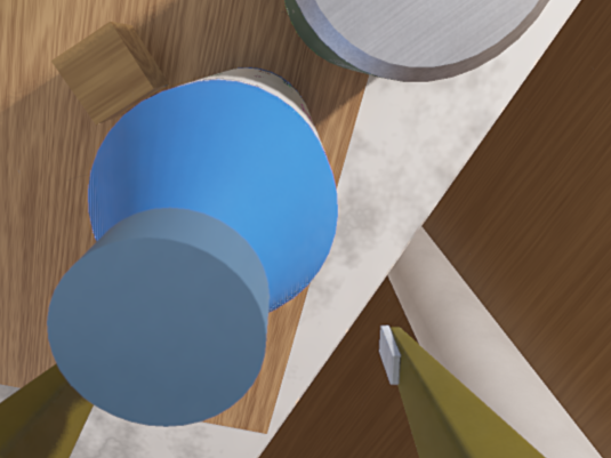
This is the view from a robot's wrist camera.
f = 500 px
Query: The block located at (110, 71) vs the bottle located at (187, 272): how much deeper into the scene is the first? Reply in plain English.
Result: Measured from the camera, the block located at (110, 71) sits behind the bottle located at (187, 272) by 13.9 centimetres.
Query: For this image, determine the depth of the point at (528, 126). Reply in plain English.
Result: As far as I can tell, the point at (528, 126) is 73.0 centimetres from the camera.
Query: Let me know the depth of the point at (424, 210). Reply in plain English.
Result: The distance between the lens and the point at (424, 210) is 26.2 centimetres.
Query: Measure how far the block located at (110, 71) and the bottle located at (187, 272) are from each other. Reply in plain English.
Result: From the block located at (110, 71) to the bottle located at (187, 272) it is 16.9 centimetres.
Query: At what distance from the camera does the point at (491, 114) appear? Reply in plain English.
Result: The point at (491, 114) appears at a camera distance of 24.6 centimetres.
Query: Please report the distance between the lens and the point at (543, 319). Reply in plain English.
Result: The z-distance from the camera to the point at (543, 319) is 51.3 centimetres.
Query: quick check: the point at (520, 229) or the point at (421, 159) closer to cam? Reply in plain English.
Result: Of the point at (520, 229) and the point at (421, 159), the shallower in depth is the point at (421, 159).
